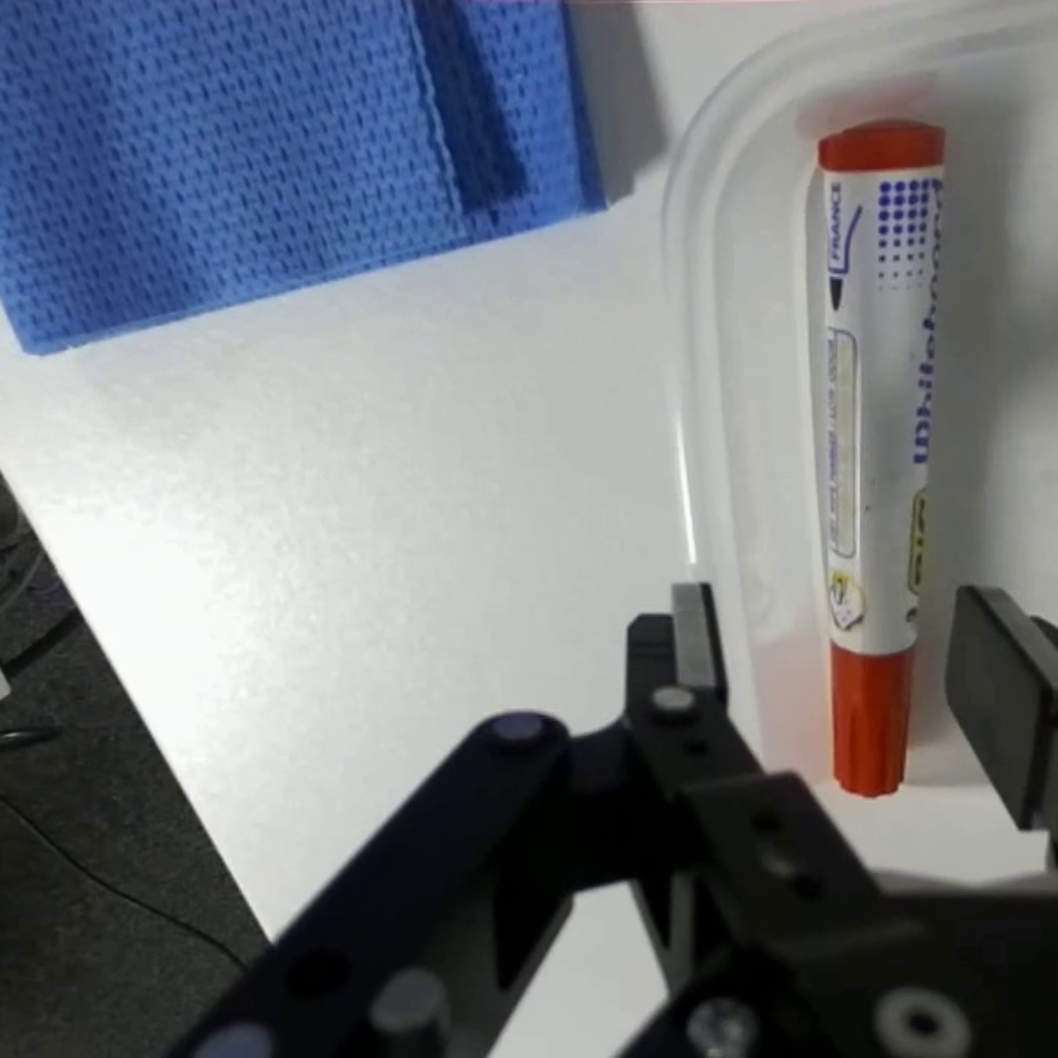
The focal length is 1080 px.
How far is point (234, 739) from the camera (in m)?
0.275
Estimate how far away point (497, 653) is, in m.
0.253
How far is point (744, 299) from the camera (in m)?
0.214
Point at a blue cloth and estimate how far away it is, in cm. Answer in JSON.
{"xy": [213, 152], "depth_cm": 21.1}
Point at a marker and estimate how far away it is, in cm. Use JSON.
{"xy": [879, 159], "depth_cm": 17.8}
